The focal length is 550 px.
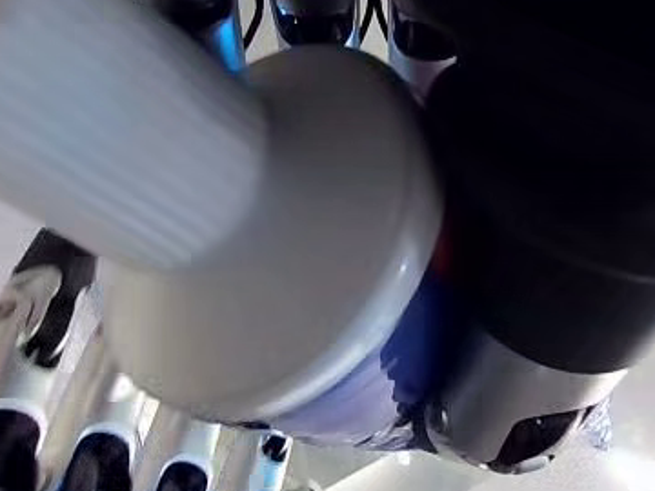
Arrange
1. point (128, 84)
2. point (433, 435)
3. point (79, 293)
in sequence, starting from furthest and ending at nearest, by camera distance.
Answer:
point (79, 293)
point (433, 435)
point (128, 84)

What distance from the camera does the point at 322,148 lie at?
0.243ft

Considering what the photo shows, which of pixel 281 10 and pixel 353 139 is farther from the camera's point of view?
pixel 281 10

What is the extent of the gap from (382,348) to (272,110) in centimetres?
3.7

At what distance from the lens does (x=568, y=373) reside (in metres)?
0.072

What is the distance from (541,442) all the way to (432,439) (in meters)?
0.021

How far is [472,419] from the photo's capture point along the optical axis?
0.082m

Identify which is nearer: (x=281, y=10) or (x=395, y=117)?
(x=395, y=117)

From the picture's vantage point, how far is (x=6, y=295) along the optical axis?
0.115 metres

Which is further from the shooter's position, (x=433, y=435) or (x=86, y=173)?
(x=433, y=435)

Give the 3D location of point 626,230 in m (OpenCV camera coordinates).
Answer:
(0.032, -0.002, 0.055)

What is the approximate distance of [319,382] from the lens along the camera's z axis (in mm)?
75

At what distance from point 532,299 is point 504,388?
0.058 feet

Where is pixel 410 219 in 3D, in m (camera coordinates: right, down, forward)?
(0.010, -0.003, 0.069)

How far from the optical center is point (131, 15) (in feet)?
0.216

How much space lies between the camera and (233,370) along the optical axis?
0.255ft

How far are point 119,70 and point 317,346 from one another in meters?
0.039

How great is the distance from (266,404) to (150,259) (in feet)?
0.081

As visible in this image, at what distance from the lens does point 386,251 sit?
6.9 centimetres

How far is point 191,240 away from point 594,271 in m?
0.051

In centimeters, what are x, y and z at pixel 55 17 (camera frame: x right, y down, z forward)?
(-2.6, -2.2, 6.1)

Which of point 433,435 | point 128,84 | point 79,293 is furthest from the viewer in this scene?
point 79,293

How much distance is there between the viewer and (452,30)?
0.195 ft
